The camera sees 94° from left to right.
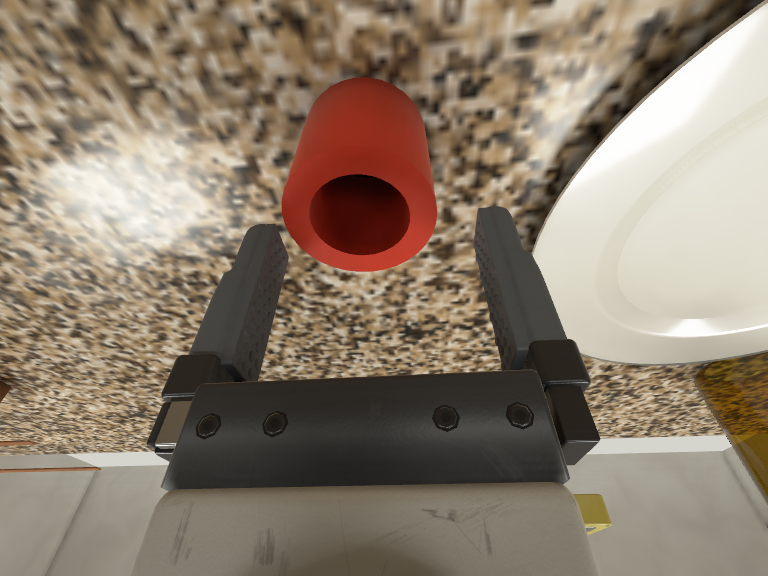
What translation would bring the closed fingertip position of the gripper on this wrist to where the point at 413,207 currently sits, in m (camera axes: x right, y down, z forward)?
(0.012, -0.007, -0.011)

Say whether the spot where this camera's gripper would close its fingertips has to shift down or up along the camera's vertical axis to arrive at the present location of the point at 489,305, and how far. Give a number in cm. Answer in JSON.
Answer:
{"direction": "down", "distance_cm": 2.5}

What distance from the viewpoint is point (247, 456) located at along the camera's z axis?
63 mm

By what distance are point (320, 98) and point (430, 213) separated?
64 mm

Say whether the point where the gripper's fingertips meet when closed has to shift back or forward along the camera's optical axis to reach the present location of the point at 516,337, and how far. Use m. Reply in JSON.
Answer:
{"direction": "back", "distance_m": 0.043}

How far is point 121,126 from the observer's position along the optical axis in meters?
0.15

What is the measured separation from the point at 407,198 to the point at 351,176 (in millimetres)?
60

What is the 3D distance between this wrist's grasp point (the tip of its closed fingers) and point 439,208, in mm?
64

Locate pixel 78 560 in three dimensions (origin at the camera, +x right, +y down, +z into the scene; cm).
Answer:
(-286.3, 255.4, 336.7)

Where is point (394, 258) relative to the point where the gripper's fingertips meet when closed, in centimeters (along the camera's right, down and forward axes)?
(0.6, 0.8, 0.7)

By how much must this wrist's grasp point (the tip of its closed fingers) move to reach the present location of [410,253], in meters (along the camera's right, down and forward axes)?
(0.012, 0.007, 0.005)

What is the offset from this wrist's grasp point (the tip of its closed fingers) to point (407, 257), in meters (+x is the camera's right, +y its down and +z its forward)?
(0.011, 0.008, 0.006)

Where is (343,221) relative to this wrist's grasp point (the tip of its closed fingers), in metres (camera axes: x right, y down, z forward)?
(-0.014, -0.007, 0.015)

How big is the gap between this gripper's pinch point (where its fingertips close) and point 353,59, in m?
0.07

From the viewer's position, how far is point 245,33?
125mm

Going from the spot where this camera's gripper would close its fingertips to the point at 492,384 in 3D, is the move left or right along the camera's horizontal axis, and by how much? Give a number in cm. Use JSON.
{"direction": "right", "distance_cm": 2.3}

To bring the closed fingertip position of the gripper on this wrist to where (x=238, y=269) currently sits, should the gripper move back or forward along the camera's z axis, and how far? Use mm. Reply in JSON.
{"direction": "back", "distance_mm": 19}

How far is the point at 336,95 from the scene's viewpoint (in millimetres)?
129

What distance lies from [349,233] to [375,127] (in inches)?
1.68

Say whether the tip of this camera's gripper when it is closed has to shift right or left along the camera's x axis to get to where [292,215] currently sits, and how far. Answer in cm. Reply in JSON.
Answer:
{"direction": "left", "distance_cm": 2.8}
